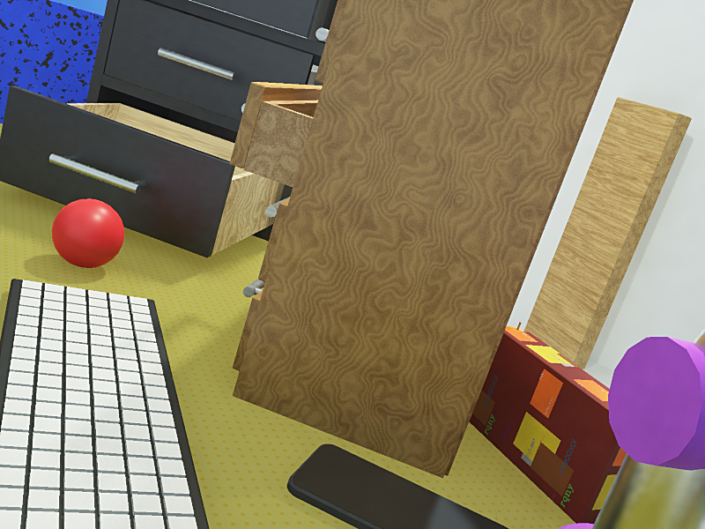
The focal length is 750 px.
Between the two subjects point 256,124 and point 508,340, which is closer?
point 256,124

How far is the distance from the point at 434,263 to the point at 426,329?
53mm

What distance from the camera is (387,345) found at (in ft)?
1.96

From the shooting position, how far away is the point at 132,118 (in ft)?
3.77

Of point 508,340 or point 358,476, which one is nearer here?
point 358,476

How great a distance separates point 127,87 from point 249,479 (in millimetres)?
750

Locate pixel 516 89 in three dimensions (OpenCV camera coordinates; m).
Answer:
(0.117, -0.124, 0.535)

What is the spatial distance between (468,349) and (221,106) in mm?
626

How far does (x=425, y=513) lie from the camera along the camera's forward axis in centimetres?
53.9

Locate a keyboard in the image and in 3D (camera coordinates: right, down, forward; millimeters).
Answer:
(90, 415), at (-178, 103, 511)

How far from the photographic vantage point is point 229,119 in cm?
108.0

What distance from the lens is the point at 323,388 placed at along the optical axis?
2.018 ft

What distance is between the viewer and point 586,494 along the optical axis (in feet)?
1.97

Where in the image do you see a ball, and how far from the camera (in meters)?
(87,233), 0.759 meters

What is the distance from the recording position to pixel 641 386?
46.2 centimetres

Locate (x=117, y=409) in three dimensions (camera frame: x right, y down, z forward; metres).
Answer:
(-0.165, 0.102, 0.529)

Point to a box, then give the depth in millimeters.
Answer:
[550,423], 641 millimeters

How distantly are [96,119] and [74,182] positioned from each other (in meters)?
0.08

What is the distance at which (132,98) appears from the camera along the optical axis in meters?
1.22

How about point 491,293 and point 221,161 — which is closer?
point 491,293
